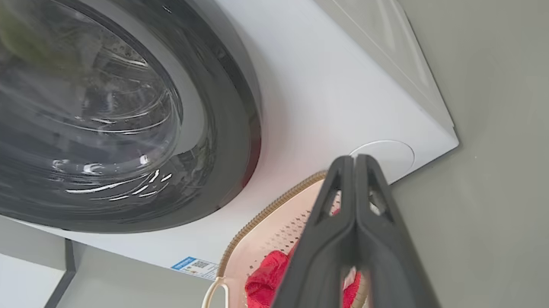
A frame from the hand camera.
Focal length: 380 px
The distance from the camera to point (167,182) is 20.5 inches.
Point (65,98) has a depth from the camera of 18.7 inches.
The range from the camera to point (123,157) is 21.1 inches.
